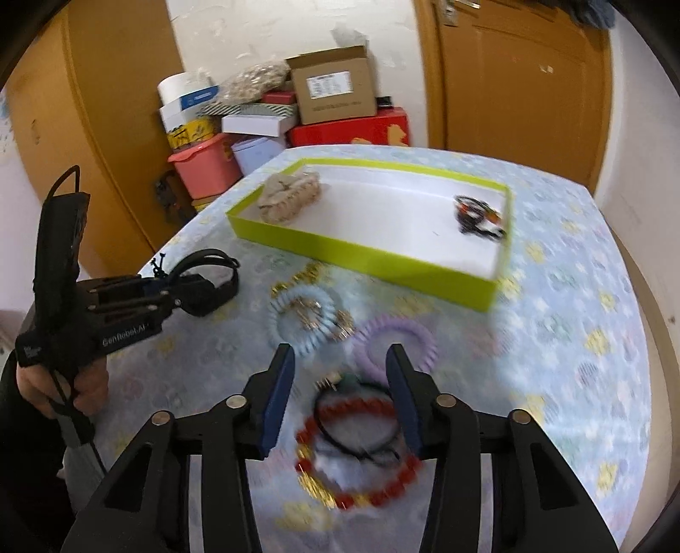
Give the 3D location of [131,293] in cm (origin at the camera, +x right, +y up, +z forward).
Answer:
(-18.3, -0.7, 17.7)

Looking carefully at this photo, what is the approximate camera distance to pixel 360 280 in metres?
0.210

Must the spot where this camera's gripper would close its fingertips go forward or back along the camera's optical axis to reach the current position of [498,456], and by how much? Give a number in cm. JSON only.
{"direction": "back", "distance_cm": 7.0}

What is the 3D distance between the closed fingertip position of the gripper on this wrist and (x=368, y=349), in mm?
43

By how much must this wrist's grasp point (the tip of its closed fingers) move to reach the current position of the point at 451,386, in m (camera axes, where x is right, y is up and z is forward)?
(0.067, -0.024, 0.011)

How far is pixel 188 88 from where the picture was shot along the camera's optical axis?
616 mm

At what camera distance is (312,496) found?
109 mm

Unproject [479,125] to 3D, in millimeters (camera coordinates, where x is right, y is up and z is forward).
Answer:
(522, 597, 735)

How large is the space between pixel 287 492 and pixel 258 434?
0.281 ft

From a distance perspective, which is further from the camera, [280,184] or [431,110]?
[431,110]

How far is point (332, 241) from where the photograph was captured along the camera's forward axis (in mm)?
203

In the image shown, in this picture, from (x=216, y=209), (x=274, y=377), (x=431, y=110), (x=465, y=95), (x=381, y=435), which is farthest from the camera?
(x=431, y=110)

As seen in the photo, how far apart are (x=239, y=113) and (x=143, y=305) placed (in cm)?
78.3

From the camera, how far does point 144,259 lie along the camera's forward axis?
725mm

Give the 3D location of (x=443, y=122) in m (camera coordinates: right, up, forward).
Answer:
(0.385, 0.606, 0.779)

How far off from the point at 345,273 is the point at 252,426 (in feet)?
0.531

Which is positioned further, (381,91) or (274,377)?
(381,91)

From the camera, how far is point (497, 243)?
211 millimetres

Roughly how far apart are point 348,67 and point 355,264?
740mm

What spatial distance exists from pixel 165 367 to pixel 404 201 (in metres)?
0.293

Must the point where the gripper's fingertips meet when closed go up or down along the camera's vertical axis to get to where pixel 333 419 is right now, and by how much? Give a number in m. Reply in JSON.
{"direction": "down", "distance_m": 0.041}

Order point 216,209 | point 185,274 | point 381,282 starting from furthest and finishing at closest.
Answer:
point 216,209, point 185,274, point 381,282

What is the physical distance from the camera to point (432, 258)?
0.211m

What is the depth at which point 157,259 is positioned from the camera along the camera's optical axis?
0.299 metres

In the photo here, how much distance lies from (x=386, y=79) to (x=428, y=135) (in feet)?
0.892

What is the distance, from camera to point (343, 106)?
68.8cm

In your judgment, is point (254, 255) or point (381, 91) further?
point (381, 91)
